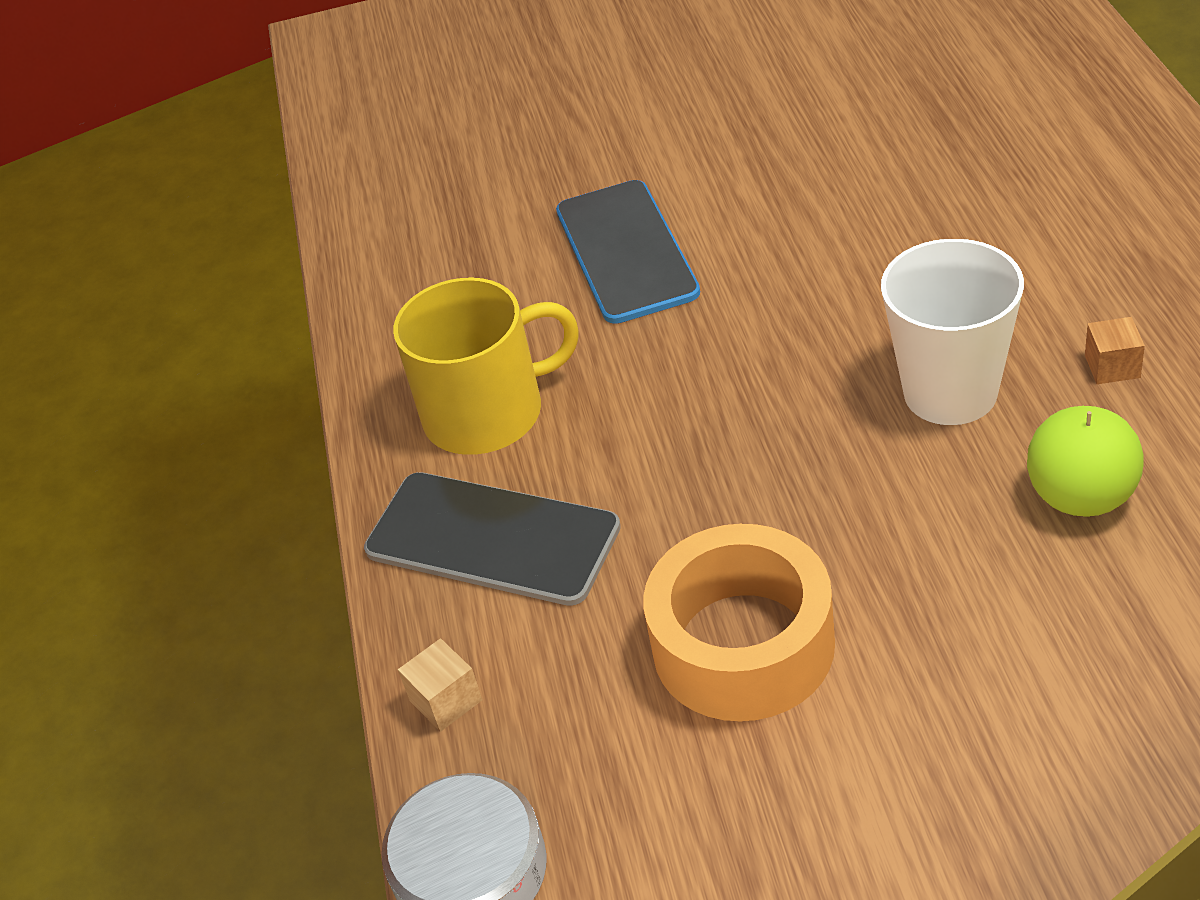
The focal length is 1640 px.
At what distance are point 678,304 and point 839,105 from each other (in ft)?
0.875

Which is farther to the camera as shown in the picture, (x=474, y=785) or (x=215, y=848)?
(x=215, y=848)

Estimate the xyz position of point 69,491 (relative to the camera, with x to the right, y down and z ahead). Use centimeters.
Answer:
(-81.1, 6.3, 251.0)

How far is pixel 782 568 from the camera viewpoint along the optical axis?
0.966 m

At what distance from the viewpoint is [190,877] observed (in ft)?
6.571

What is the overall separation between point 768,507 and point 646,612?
0.145 meters

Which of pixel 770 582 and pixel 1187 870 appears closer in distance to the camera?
pixel 1187 870

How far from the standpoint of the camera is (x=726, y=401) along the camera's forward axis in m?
1.122

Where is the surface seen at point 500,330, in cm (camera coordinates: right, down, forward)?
(-6.9, -8.3, 114.2)

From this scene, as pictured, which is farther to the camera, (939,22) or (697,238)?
(939,22)

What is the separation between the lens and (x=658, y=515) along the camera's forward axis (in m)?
1.058

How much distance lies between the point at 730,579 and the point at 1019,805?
0.216 metres

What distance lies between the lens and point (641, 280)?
3.971 feet

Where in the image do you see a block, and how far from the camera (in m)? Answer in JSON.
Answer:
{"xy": [1114, 350], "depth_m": 1.062}

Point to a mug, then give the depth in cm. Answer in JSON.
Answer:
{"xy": [484, 382], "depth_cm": 107.7}

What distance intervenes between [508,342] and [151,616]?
1.395 meters

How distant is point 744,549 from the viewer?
971mm

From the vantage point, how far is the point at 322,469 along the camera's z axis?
2464 millimetres

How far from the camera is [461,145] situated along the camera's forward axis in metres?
1.378
